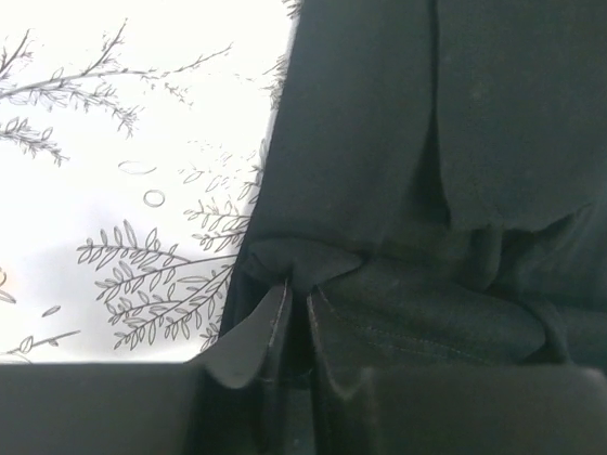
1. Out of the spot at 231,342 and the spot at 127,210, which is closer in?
the spot at 231,342
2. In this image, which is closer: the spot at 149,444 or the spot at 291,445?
the spot at 149,444
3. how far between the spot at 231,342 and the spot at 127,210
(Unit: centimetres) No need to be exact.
7 centimetres
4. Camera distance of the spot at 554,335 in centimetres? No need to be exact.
20 centimetres
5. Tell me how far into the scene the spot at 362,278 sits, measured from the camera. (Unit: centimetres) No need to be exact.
17 centimetres
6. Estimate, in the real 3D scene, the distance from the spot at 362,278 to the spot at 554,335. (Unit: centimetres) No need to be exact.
11 centimetres
